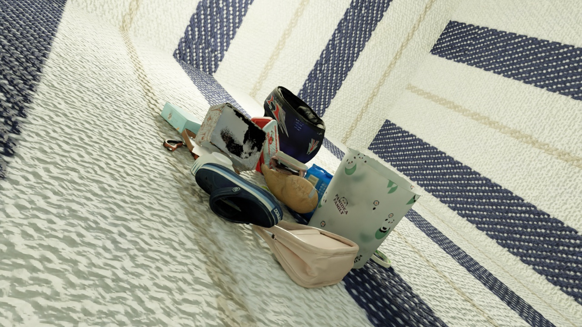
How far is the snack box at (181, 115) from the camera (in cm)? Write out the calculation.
Opposite edges: (162, 109), (198, 130)
Physical size ~ 13.3 cm
Size in the image = sqrt((198 - 162)**2 + (130 - 109)**2) = 42 px
Focal length ~ 420 px
Distance = focal length * physical size / size in the image = 420 * 13.3 / 42 = 133.0 cm
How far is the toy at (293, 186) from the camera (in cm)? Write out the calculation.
Opposite edges: (260, 167), (317, 205)
Physical size ~ 18.8 cm
Size in the image = sqrt((317 - 260)**2 + (205 - 167)**2) = 69 px
Distance = focal length * physical size / size in the image = 420 * 18.8 / 69 = 114.4 cm
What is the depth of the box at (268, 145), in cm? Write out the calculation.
Opposite edges: (255, 117), (260, 173)
Physical size ~ 17.7 cm
Size in the image = sqrt((260 - 255)**2 + (173 - 117)**2) = 56 px
Distance = focal length * physical size / size in the image = 420 * 17.7 / 56 = 132.8 cm
